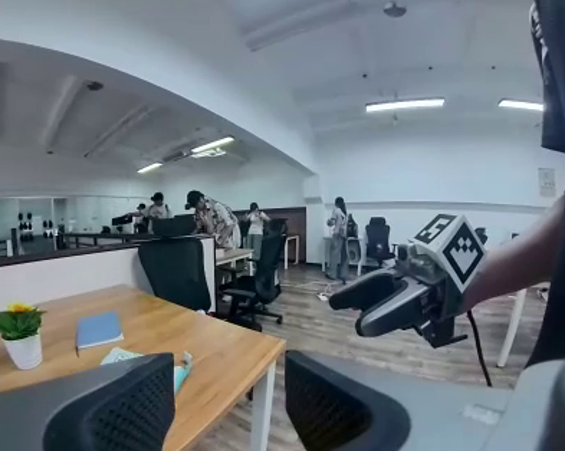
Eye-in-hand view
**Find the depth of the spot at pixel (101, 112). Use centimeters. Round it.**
309 cm.

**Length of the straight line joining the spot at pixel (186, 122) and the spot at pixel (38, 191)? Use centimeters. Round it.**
408 cm.

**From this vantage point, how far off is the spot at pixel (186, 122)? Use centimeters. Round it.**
420 cm.

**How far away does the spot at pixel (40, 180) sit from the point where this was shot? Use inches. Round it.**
127 in.

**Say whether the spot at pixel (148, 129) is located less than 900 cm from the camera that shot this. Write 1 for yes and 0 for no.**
1

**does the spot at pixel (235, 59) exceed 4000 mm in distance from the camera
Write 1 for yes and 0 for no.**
0

